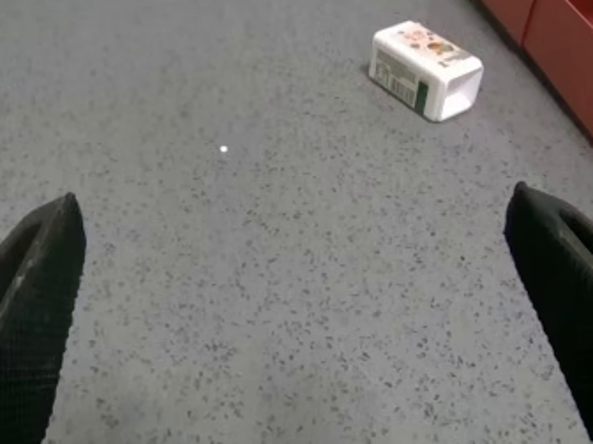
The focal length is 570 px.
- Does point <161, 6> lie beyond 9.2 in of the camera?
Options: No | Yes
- Yes
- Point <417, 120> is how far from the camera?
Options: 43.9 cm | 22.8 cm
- 43.9 cm
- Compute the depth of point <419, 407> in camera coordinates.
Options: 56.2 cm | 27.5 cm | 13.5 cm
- 27.5 cm
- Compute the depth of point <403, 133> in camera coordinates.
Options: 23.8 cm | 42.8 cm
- 42.8 cm
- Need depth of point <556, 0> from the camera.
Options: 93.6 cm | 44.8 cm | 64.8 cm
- 44.8 cm
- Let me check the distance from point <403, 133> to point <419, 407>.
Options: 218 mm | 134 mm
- 218 mm
